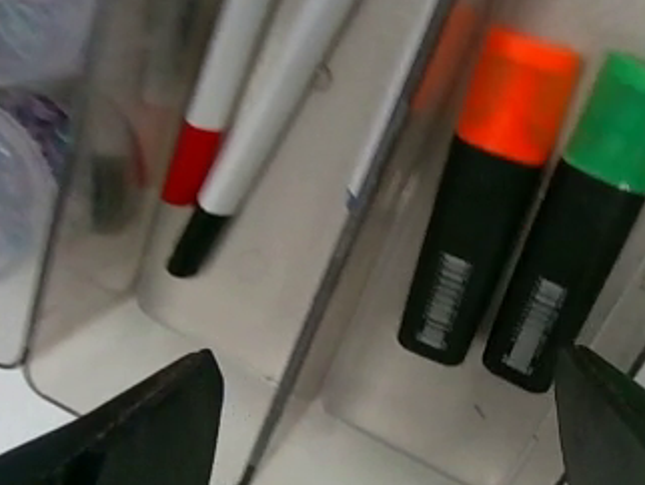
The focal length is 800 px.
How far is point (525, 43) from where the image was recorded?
0.670 feet

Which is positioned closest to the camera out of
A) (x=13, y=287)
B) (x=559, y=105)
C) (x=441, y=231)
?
(x=559, y=105)

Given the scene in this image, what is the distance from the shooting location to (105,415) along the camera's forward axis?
0.111 m

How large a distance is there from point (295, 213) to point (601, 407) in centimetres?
16.8

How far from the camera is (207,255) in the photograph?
0.283m

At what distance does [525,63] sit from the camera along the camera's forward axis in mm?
204

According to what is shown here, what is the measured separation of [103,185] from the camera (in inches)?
9.88

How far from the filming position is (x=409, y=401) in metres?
0.273

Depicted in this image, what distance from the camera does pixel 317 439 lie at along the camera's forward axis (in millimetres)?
271

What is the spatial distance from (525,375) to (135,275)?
14.5 cm

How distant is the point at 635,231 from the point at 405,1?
0.096 meters

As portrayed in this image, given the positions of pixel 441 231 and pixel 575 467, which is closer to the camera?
pixel 575 467

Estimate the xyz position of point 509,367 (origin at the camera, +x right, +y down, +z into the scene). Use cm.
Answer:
(5.8, 3.9, 24.0)

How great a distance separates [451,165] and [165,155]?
0.100 m

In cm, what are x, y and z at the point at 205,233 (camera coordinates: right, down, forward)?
(-3.8, -0.3, 27.0)

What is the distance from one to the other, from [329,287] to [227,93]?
6.8cm

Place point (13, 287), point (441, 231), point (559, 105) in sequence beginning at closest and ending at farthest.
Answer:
1. point (559, 105)
2. point (441, 231)
3. point (13, 287)

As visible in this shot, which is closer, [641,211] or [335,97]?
[641,211]

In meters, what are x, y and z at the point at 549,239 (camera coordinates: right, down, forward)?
(0.065, -0.001, 0.220)

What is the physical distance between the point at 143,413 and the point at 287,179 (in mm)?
157

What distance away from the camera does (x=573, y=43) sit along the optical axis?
0.217 metres

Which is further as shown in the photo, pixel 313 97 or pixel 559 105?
pixel 313 97

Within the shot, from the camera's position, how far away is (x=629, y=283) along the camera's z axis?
0.233 meters
